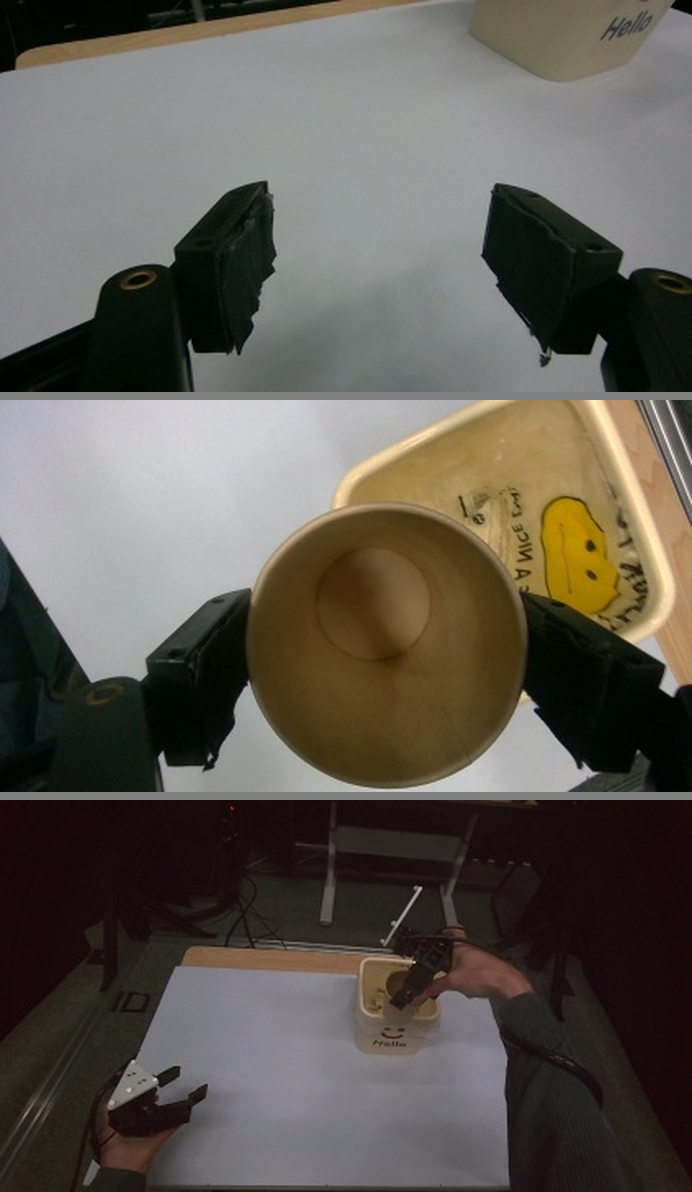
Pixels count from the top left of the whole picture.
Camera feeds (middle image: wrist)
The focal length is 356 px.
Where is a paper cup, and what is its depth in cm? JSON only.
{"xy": [384, 645], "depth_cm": 16.9}
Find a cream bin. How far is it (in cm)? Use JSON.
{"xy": [620, 554], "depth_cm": 21.1}
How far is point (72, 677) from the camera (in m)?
0.343
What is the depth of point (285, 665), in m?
0.104
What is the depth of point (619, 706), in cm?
6.6
